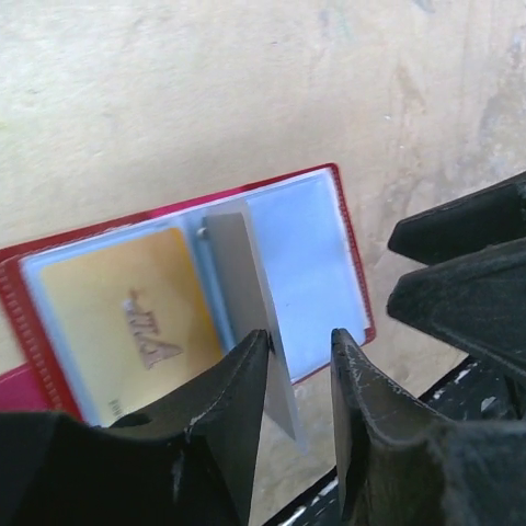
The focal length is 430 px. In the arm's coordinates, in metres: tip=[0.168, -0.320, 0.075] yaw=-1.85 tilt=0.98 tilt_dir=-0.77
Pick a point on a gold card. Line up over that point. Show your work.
Gold card: pixel (130, 318)
Where the gripper would land: (237, 322)
Offset right in the picture ≈ -0.043 m
Offset up in the picture ≈ 0.004 m
Picture right, in the arm's axes = (cos(yaw), sin(yaw)) = (cos(-1.85), sin(-1.85)) = (-0.276, -0.961)
Picture up, in the arm's axes = (-sin(yaw), cos(yaw)) = (0.961, -0.276)
Move = offset right × picture right + offset up × picture up = -0.043 × (-0.276, -0.961) + 0.004 × (0.961, -0.276) = (0.016, 0.040) m
Target = tip + move = (0.168, -0.320) + (0.016, 0.040) = (0.184, -0.280) m
Distance to move = √(0.016² + 0.040²) = 0.043 m
Lined up to begin with (within 0.02 m)? 0.043 ≥ 0.02, so no
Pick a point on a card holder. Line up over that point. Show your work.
Card holder: pixel (345, 236)
Where the gripper would land: (237, 322)
Offset right in the picture ≈ 0.064 m
Offset up in the picture ≈ 0.041 m
Picture right, in the arm's axes = (cos(yaw), sin(yaw)) = (cos(-1.85), sin(-1.85)) = (-0.276, -0.961)
Picture up, in the arm's axes = (-sin(yaw), cos(yaw)) = (0.961, -0.276)
Move = offset right × picture right + offset up × picture up = 0.064 × (-0.276, -0.961) + 0.041 × (0.961, -0.276) = (0.022, -0.073) m
Target = tip + move = (0.168, -0.320) + (0.022, -0.073) = (0.190, -0.393) m
Distance to move = √(0.022² + (-0.073)²) = 0.076 m
Lined up to begin with (within 0.02 m)? 0.076 ≥ 0.02, so no
